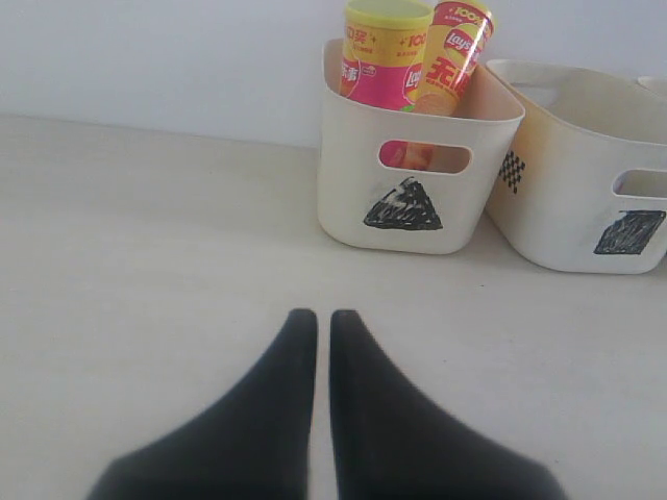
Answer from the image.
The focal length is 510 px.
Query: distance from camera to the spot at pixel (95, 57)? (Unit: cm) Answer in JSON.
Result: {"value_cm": 62.3}
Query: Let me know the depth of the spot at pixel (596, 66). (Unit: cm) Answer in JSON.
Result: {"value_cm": 65.2}
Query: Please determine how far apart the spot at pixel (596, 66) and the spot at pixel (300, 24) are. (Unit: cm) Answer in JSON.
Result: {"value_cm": 37.4}
